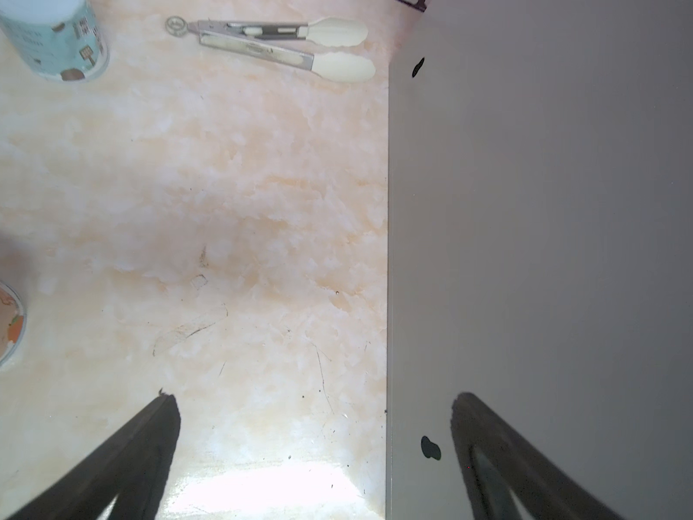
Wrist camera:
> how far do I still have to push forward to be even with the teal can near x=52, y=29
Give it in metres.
0.230 m.
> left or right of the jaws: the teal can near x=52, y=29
Left.
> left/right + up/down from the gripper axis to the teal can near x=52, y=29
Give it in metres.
Left: 0.211 m, up: 0.130 m.
